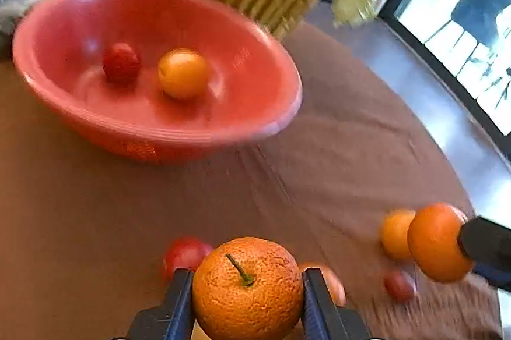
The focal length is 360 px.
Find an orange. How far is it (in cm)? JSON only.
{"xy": [249, 282], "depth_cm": 10.5}
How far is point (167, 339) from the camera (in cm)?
8.4
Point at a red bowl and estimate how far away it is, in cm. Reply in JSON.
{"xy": [252, 98], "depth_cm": 26.0}
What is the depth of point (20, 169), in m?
0.186
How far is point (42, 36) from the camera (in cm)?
19.2
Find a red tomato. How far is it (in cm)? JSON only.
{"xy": [188, 250], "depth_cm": 17.0}
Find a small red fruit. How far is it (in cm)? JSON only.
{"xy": [398, 282], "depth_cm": 22.4}
